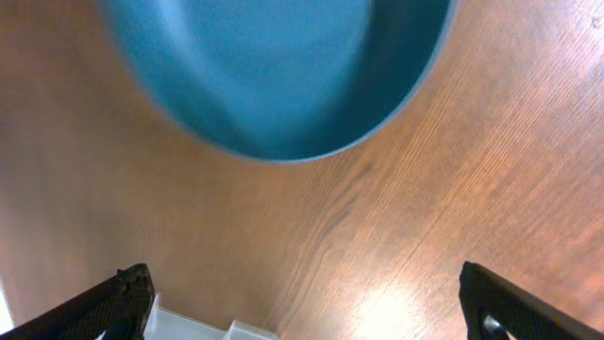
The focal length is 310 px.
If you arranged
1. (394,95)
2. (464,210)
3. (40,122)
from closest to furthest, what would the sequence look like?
(394,95)
(464,210)
(40,122)

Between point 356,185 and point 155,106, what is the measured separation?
185 mm

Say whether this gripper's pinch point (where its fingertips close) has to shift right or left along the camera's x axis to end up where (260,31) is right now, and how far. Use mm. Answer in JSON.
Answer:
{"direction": "left", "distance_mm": 27}

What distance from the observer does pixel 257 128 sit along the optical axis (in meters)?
0.246

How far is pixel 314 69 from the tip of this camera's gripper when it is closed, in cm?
16.7

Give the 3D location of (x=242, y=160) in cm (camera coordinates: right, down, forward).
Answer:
(-5.1, -0.8, 27.2)

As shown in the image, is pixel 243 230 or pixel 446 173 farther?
pixel 243 230

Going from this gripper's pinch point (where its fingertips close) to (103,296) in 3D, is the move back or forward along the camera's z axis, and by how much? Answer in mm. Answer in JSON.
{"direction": "back", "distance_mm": 20}

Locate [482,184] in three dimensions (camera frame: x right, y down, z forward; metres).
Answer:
(0.147, 0.013, 0.244)

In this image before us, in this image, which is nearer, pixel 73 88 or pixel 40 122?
pixel 73 88

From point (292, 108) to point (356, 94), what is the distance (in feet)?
0.165

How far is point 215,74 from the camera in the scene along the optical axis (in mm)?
233

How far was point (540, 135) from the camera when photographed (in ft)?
0.717

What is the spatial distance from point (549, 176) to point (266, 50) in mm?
234

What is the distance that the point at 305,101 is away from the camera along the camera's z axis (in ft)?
0.771

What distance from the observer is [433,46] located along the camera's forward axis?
0.180 m

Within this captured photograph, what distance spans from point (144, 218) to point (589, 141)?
0.396 metres

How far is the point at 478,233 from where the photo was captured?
26.6 centimetres

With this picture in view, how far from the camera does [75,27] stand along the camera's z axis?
0.787ft

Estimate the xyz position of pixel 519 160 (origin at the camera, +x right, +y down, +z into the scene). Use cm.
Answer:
(16.7, -0.7, 22.9)

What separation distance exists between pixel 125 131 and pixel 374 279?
0.920 feet

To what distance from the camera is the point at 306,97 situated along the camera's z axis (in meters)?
0.234

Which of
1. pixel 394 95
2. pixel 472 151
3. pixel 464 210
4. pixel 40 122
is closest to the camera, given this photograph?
pixel 394 95

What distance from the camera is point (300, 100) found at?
0.771ft

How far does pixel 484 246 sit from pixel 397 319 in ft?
0.427

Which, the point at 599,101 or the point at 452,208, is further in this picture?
the point at 452,208

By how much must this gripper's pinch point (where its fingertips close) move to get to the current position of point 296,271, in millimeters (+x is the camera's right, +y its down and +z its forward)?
(-2, 75, 233)
